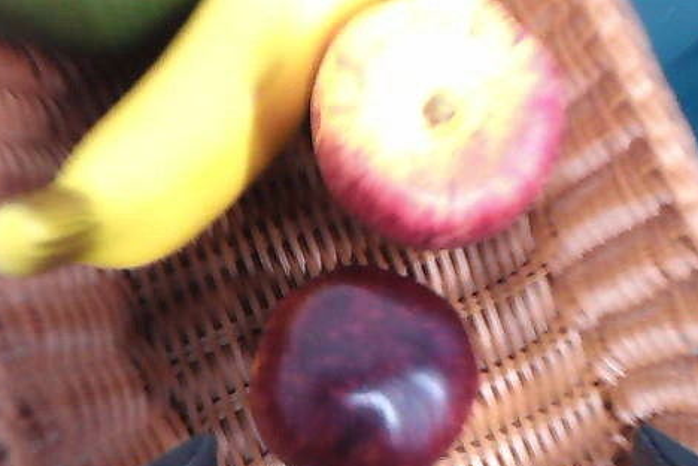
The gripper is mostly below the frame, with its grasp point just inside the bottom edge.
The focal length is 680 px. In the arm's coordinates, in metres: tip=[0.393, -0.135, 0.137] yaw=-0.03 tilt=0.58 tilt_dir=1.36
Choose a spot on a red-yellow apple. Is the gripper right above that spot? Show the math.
Red-yellow apple: pixel (434, 109)
Going straight down, the gripper lands at: (412, 445)
Offset right in the picture ≈ 0.006 m
Offset up in the picture ≈ 0.082 m
Picture right, in the arm's axes = (cos(yaw), sin(yaw)) = (cos(-0.03), sin(-0.03)) = (1.000, -0.030)
Picture up, in the arm's axes = (-sin(yaw), cos(yaw)) = (0.030, 1.000)
Move = offset right × picture right + offset up × picture up = 0.006 × (1.000, -0.030) + 0.082 × (0.030, 1.000) = (0.008, 0.082) m
New position = tip + move = (0.393, -0.135) + (0.008, 0.082) = (0.401, -0.053) m
Length of the move = √(0.008² + 0.082²) = 0.082 m
Lined up (within 0.02 m)? 0.082 ≥ 0.02, so no
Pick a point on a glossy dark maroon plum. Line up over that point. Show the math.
Glossy dark maroon plum: pixel (364, 375)
Going straight down, the gripper lands at: (412, 445)
Offset right in the picture ≈ -0.012 m
Offset up in the picture ≈ 0.017 m
Picture right, in the arm's axes = (cos(yaw), sin(yaw)) = (cos(-0.03), sin(-0.03)) = (1.000, -0.030)
Picture up, in the arm's axes = (-sin(yaw), cos(yaw)) = (0.030, 1.000)
Move = offset right × picture right + offset up × picture up = -0.012 × (1.000, -0.030) + 0.017 × (0.030, 1.000) = (-0.011, 0.017) m
New position = tip + move = (0.393, -0.135) + (-0.011, 0.017) = (0.382, -0.118) m
Length of the move = √((-0.011)² + 0.017²) = 0.02025 m
Lined up before moving (within 0.02 m)? 0.02025 ≥ 0.02, so no
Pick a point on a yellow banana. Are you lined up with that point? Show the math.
Yellow banana: pixel (199, 99)
Going straight down, the gripper lands at: (412, 445)
Offset right in the picture ≈ -0.056 m
Offset up in the picture ≈ 0.090 m
Picture right, in the arm's axes = (cos(yaw), sin(yaw)) = (cos(-0.03), sin(-0.03)) = (1.000, -0.030)
Picture up, in the arm's axes = (-sin(yaw), cos(yaw)) = (0.030, 1.000)
Move = offset right × picture right + offset up × picture up = -0.056 × (1.000, -0.030) + 0.090 × (0.030, 1.000) = (-0.053, 0.092) m
New position = tip + move = (0.393, -0.135) + (-0.053, 0.092) = (0.340, -0.043) m
Length of the move = √((-0.053)² + 0.092²) = 0.106 m
Lined up (within 0.02 m)? 0.106 ≥ 0.02, so no
